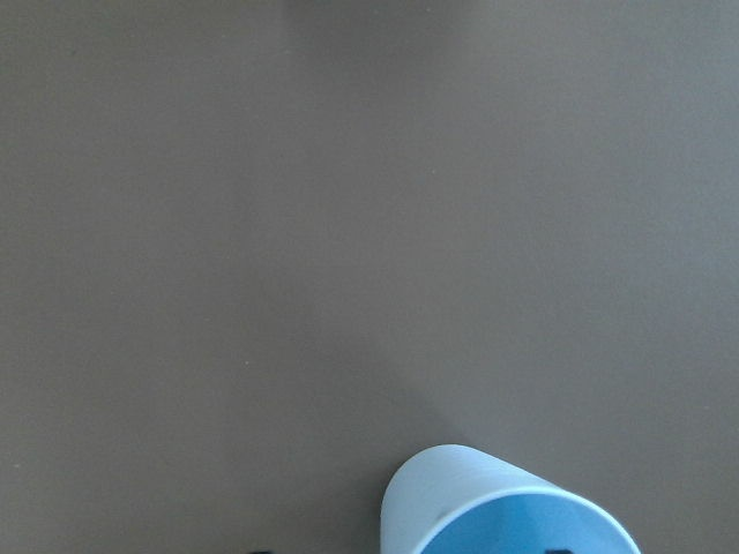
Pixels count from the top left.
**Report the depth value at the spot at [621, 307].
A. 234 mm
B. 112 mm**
A

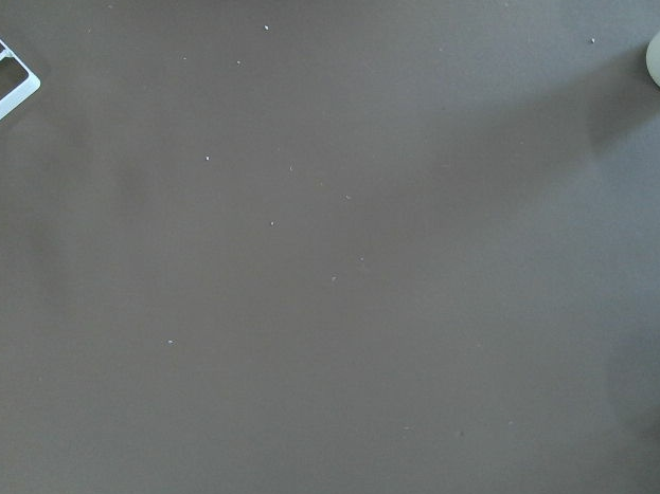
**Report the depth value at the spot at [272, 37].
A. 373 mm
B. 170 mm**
A

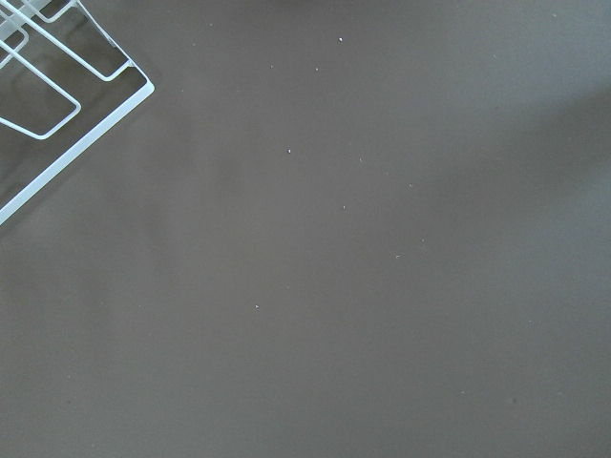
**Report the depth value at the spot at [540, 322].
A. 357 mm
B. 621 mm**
A

